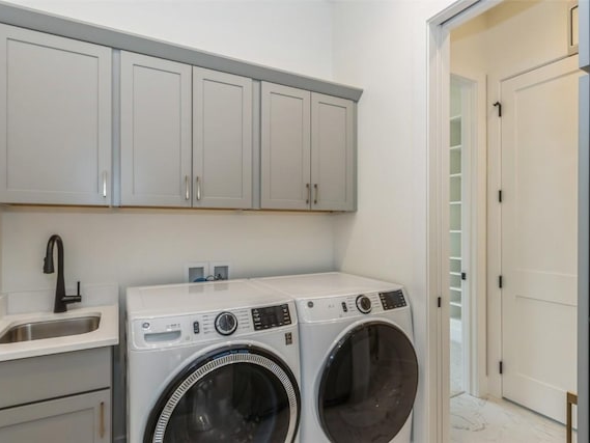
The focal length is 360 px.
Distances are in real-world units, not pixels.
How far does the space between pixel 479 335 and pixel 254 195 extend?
200cm

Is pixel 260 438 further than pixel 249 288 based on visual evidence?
No

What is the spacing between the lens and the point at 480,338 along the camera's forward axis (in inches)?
105

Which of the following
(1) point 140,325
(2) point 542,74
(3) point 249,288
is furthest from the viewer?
(2) point 542,74

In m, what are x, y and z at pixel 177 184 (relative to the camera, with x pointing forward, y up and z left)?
(1.83, 0.19, 0.60)

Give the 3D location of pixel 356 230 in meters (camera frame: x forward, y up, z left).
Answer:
(2.40, -0.06, -0.41)

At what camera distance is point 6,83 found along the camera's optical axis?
148 cm

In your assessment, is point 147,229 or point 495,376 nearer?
point 147,229

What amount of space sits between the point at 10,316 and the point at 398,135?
2178mm

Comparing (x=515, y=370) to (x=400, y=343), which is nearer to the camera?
(x=400, y=343)

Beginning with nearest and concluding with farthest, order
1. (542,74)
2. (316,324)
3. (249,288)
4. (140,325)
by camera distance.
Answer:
(140,325) < (316,324) < (249,288) < (542,74)

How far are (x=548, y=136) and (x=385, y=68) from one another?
121 cm

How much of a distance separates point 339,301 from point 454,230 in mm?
2655

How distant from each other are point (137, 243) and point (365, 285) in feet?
4.27

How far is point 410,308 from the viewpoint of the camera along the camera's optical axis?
1874mm

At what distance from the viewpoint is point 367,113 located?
229 cm

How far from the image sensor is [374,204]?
7.28 feet

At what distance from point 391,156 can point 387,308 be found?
0.88 metres

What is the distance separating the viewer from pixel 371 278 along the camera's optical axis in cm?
220

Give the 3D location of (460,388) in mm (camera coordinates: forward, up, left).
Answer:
(2767, -1304, -1296)

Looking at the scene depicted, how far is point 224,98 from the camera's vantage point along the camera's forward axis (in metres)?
1.94

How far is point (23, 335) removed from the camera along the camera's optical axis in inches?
64.2

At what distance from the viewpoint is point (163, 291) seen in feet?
5.97
